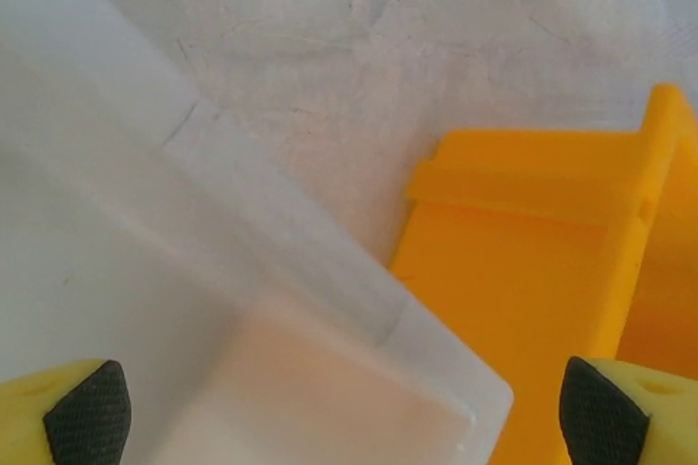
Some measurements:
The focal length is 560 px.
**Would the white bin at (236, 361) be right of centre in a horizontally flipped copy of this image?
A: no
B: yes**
B

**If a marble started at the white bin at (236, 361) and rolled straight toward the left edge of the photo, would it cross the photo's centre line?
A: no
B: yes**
A

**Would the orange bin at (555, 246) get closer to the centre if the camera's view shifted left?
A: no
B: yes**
A

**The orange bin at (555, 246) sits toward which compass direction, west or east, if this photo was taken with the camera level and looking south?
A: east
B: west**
B

